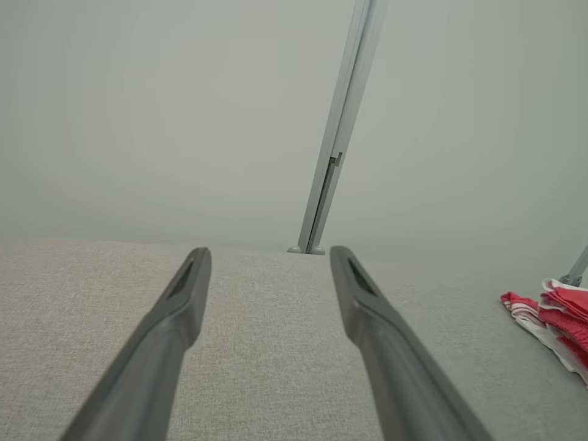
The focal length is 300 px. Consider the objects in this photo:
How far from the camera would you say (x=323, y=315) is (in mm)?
357

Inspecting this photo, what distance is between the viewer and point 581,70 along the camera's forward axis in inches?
30.34

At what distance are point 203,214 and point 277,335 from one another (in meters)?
0.469

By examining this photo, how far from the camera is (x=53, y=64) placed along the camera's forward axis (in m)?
0.514

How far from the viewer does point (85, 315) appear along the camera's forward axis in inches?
11.19

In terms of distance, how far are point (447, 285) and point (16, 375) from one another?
0.553m

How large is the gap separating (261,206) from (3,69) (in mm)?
569

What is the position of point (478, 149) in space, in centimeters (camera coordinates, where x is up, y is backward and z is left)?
(18.9, -81.7, -48.9)

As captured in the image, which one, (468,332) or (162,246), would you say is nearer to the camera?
(468,332)

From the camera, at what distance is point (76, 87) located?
1.770 feet

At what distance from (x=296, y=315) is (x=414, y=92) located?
2.048 feet

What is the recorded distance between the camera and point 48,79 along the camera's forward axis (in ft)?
1.711

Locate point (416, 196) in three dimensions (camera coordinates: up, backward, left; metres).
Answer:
(0.064, -0.844, -0.333)

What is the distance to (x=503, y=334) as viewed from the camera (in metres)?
0.405

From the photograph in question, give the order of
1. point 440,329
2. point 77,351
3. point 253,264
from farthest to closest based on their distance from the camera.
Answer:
point 253,264
point 440,329
point 77,351

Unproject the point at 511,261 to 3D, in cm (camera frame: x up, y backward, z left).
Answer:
(-13.3, -100.2, -69.9)

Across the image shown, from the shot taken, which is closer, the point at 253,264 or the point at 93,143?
the point at 253,264

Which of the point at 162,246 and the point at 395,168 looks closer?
the point at 162,246

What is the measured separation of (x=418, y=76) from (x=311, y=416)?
731 mm

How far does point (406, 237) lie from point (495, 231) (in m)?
0.288

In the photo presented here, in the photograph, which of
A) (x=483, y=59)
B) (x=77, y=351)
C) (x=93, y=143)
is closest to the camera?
(x=77, y=351)

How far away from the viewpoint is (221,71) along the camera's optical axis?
59.7 centimetres

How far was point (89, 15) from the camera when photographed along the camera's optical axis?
0.499 metres
